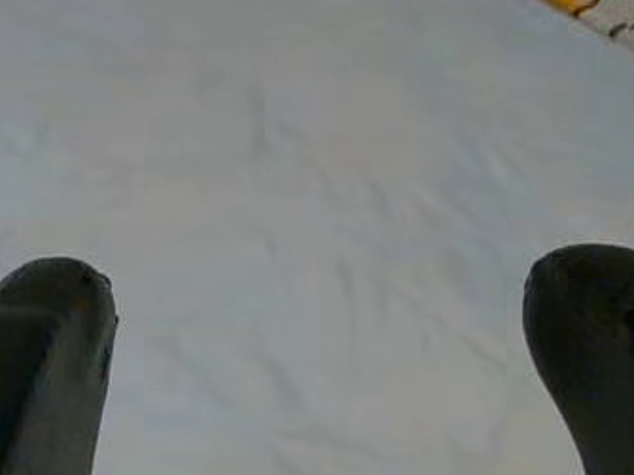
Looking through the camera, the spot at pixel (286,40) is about 65.5 cm away.
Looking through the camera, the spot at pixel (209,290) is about 35.2 cm away.
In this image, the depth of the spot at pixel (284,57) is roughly 61.8 cm.
